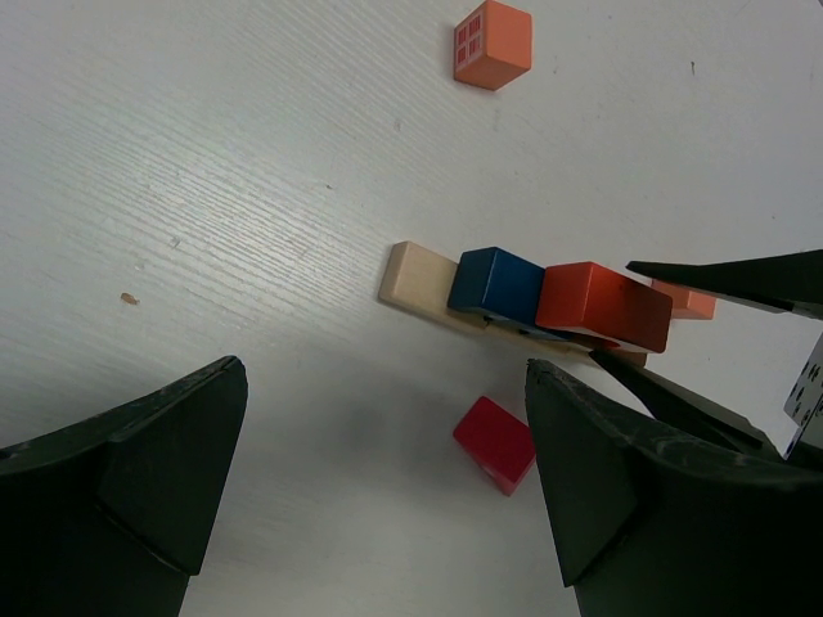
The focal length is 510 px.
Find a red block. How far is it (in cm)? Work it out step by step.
Pixel: (490, 433)
Edge pixels: (468, 413), (526, 471)
Size in the image = √((526 - 468)² + (471 - 413)²) = 82 px
Real size ≈ 4.3 cm
Distance from the camera = focal length · real size / size in the image = 510 · 4.3 / 82 = 26.7 cm
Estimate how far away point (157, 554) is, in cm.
9.8
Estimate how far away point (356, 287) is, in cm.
25.1
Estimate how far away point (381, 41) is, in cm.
25.6
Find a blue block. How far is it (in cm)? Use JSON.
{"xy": [495, 286], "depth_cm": 23.5}
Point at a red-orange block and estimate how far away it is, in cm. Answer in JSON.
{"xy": [587, 298], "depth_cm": 22.1}
